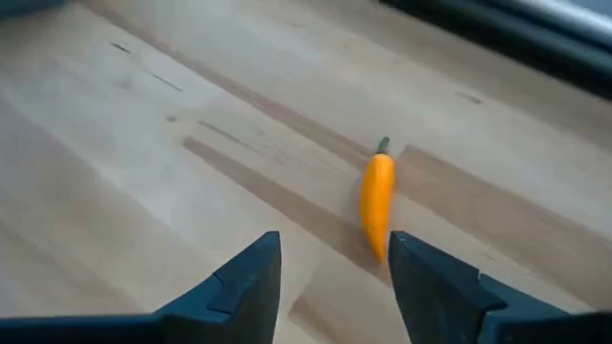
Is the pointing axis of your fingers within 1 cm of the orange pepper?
no

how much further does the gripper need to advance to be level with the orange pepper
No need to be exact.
6 cm

